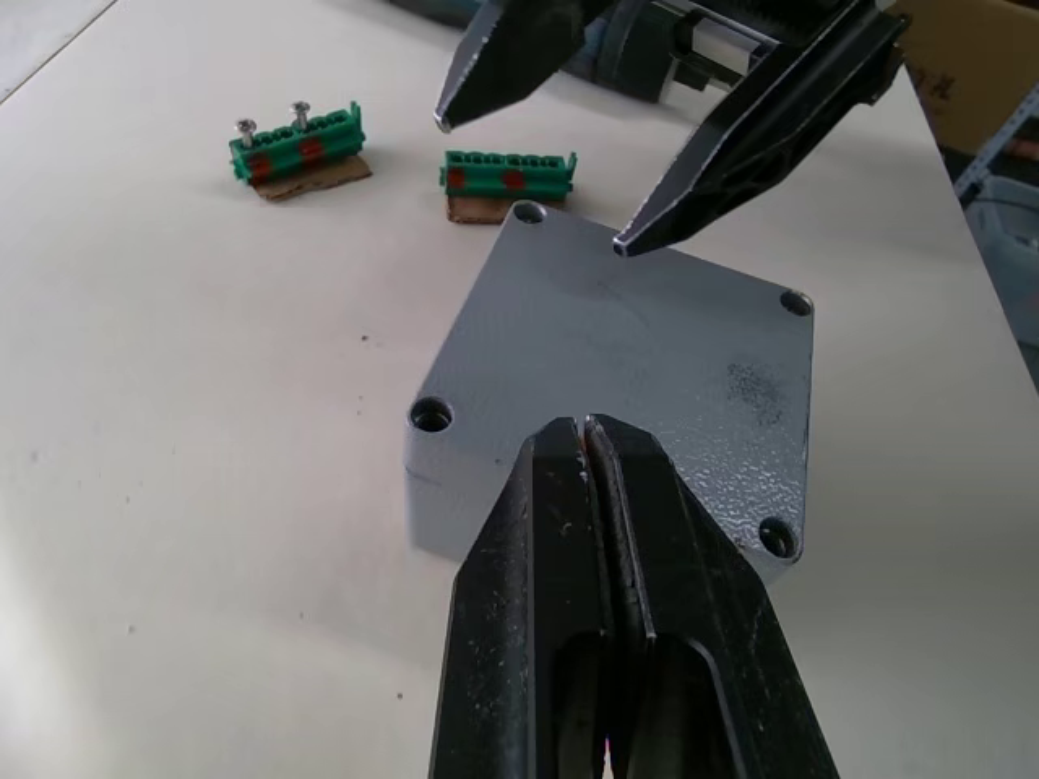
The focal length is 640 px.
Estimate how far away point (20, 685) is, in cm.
13.3
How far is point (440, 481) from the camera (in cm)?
12.8
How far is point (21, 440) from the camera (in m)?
0.16
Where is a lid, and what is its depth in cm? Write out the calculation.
Position in the image: (625, 365)
Edge pixels: (426, 379), (808, 401)
Size in pixels = √((808 - 426)² + (401 - 379)²) = 383 px
Actual size ≈ 8.2 cm
Distance = focal length × actual size / size in pixels = 640 × 8.2 / 383 = 13.7 cm
